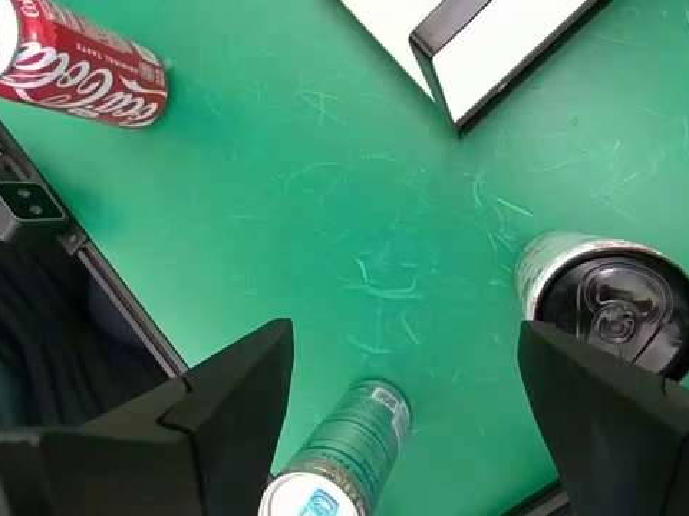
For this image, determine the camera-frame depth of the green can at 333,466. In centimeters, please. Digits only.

23.5

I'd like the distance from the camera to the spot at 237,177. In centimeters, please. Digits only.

37.3

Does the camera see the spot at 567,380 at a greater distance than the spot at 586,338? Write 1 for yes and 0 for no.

0

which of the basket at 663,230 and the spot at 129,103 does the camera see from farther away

can't see any basket

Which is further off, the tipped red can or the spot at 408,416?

spot at 408,416

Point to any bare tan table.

not found

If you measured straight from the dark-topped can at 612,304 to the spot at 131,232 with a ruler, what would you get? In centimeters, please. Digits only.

37.5

